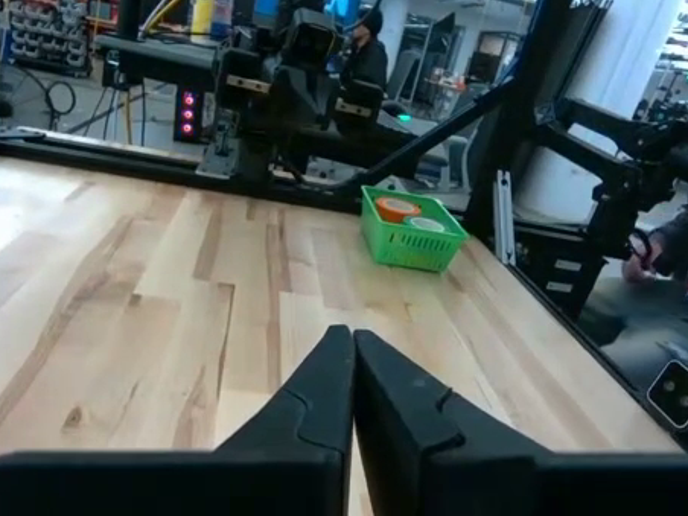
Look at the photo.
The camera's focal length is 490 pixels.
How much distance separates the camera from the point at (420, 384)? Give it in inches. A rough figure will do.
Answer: 3 in.
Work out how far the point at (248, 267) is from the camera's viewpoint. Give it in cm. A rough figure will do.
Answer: 53 cm.
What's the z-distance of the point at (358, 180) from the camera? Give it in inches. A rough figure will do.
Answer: 31 in.
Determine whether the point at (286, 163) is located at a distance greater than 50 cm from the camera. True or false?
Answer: True.
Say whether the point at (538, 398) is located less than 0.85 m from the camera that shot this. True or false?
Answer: True.
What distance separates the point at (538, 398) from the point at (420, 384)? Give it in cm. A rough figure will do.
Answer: 41 cm.
